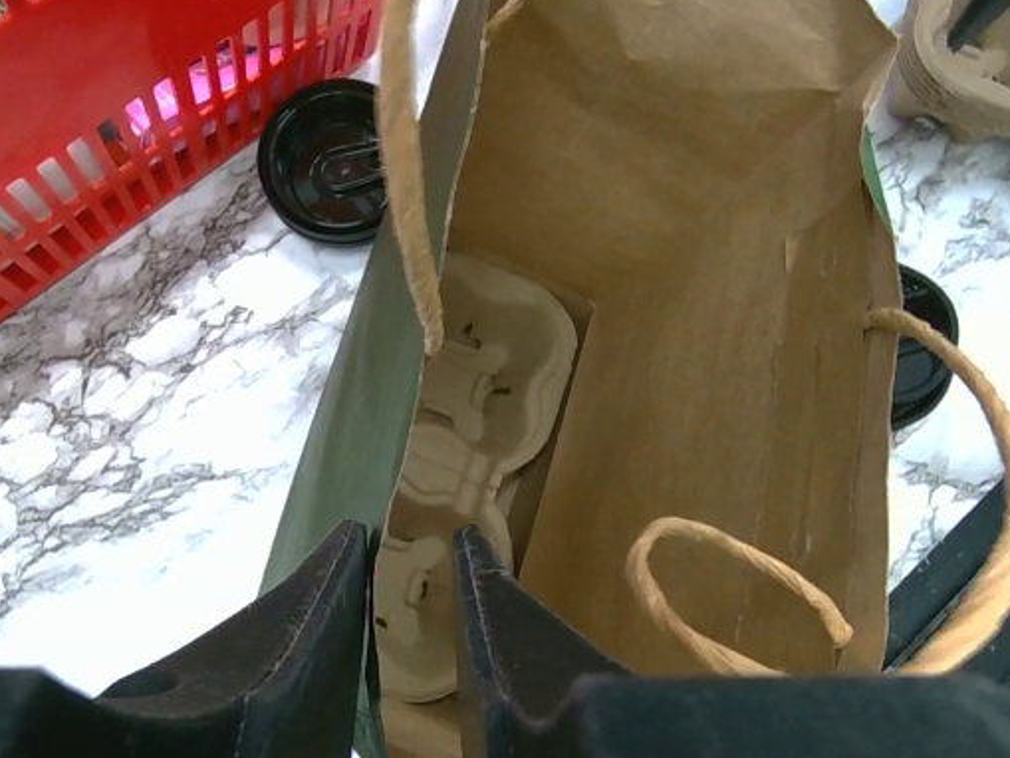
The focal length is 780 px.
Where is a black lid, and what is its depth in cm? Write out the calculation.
Position in the image: (320, 169)
Opposite edges: (311, 86), (329, 240)
Span in pixels = √((329 - 311)² + (240 - 86)²) = 155 px
Real span ≈ 8.4 cm
Depth = focal length · real span / span in pixels = 780 · 8.4 / 155 = 42.3 cm
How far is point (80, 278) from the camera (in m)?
0.424
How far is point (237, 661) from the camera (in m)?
0.081
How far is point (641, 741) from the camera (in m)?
0.032
